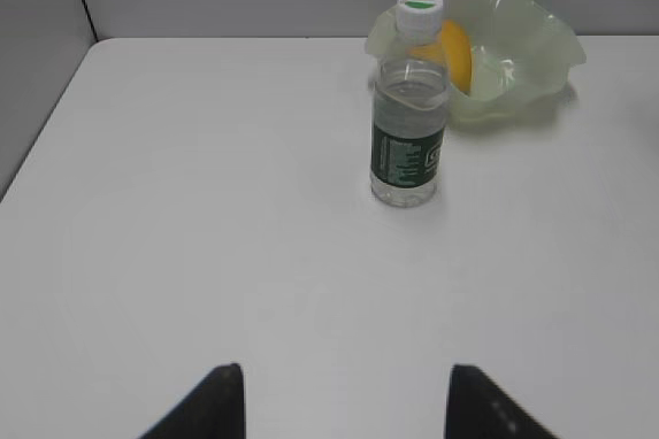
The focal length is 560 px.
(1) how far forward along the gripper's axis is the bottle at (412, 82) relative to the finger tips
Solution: 13.1 inches
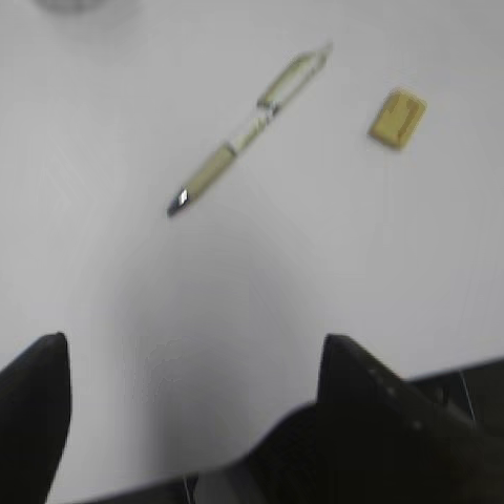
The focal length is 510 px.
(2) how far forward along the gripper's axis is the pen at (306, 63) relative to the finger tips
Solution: 8.7 inches
